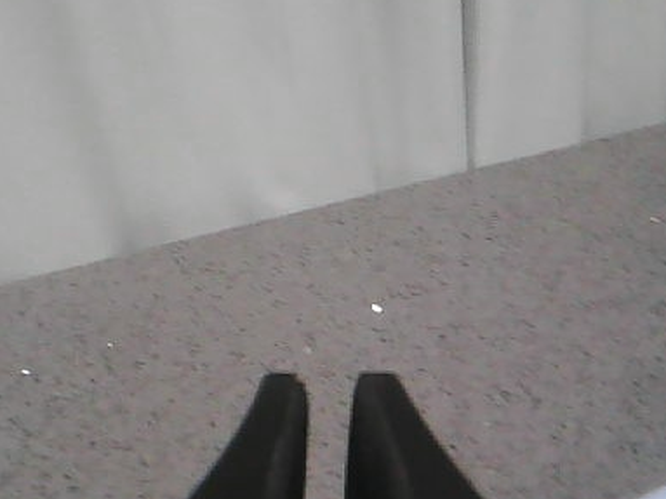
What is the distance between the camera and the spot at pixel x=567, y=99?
62.3 centimetres.
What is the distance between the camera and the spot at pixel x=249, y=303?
52.4 centimetres.
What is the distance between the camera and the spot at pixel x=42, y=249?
55.7 centimetres.
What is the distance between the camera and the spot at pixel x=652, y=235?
54.8 centimetres.
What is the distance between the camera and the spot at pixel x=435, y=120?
59.8 centimetres.
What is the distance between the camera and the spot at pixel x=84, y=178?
54.3 centimetres.
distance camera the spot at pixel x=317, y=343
49.0 centimetres.
